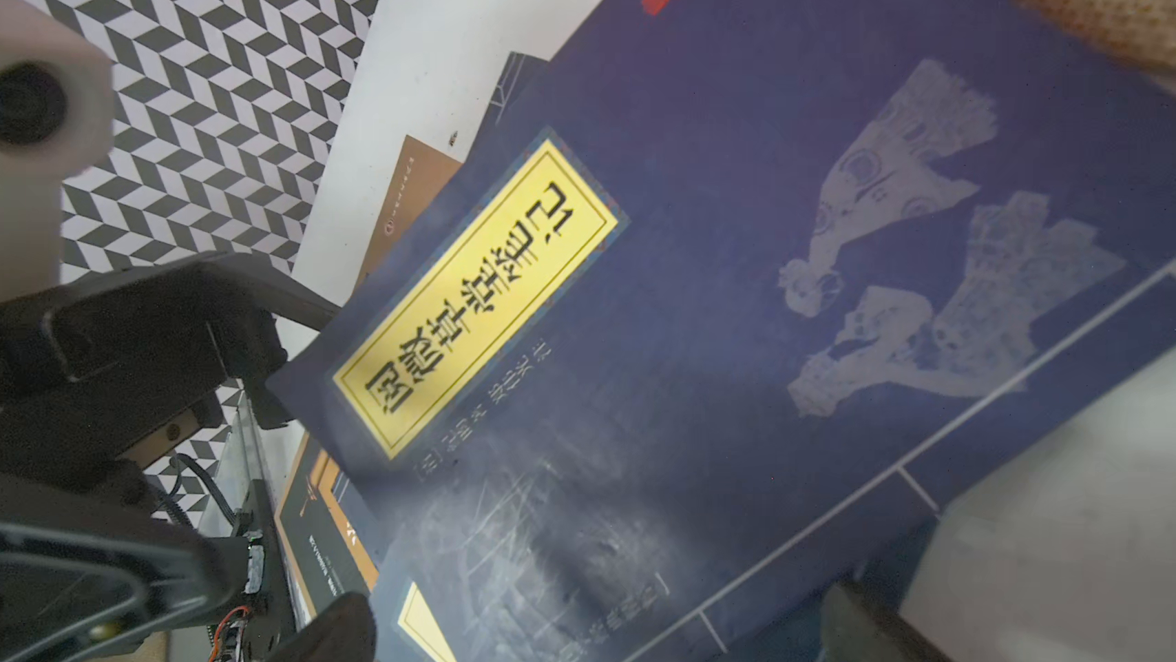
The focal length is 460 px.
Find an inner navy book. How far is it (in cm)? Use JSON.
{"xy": [801, 249], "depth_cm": 9.6}
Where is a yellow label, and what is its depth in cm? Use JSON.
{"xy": [540, 229], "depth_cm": 12.0}
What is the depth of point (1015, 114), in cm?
8.2
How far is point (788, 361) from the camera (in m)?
0.095
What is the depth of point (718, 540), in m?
0.096
